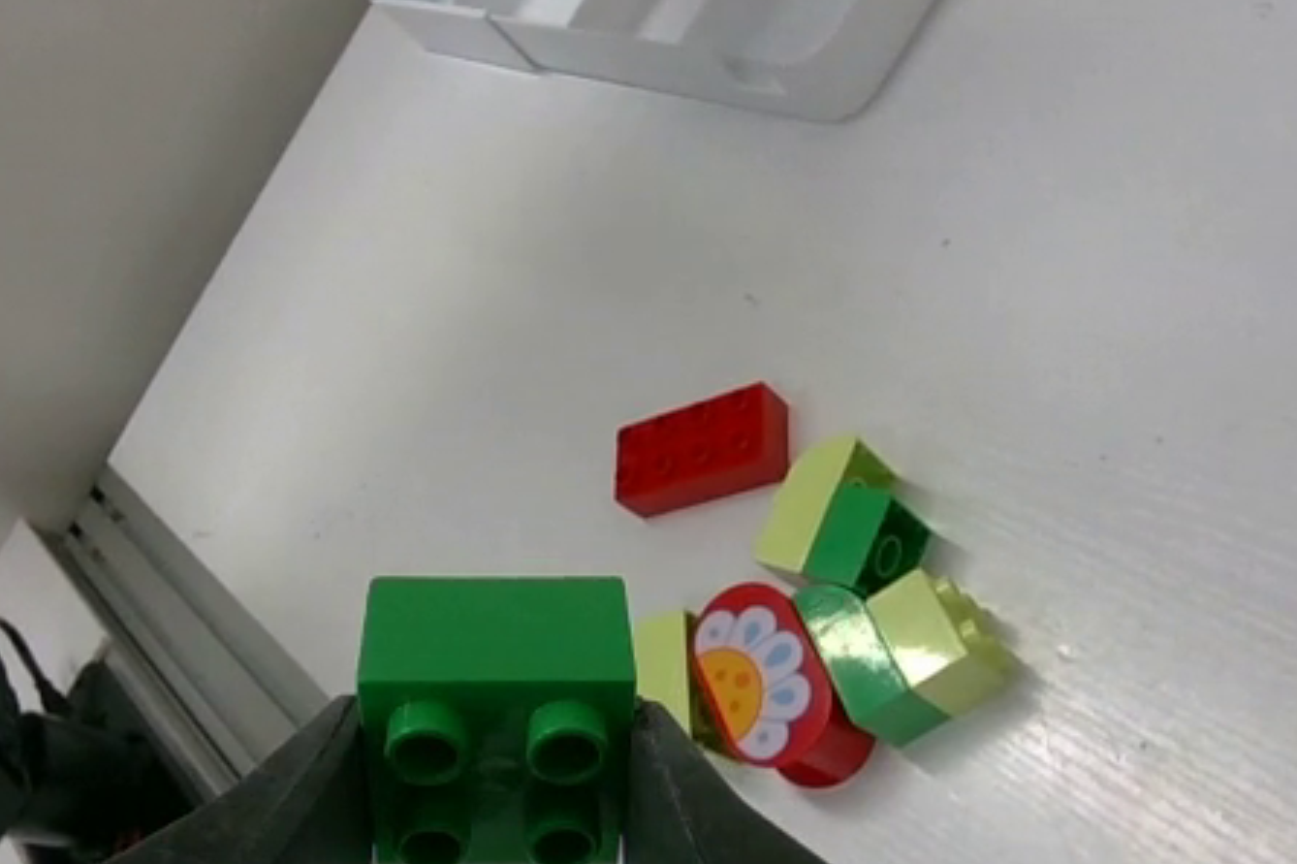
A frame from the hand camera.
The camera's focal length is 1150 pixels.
- Across the image, toward the red lego at (708, 449), which way does the yellow-green brick at (955, 661) need to go? Left or right?
- Left.
- right or left: where does the green lego at (495, 682) have to go to get to the red lego at (708, 449)?
- Right.
- Keeping the green lego at (495, 682) where it is, which way must the green brick at (882, 705) be moved to reach it, right or left?
- Left.
- Okay, so there's the green lego at (495, 682). Is the red lego at (708, 449) closer to the camera than that, or farther?
- Farther.
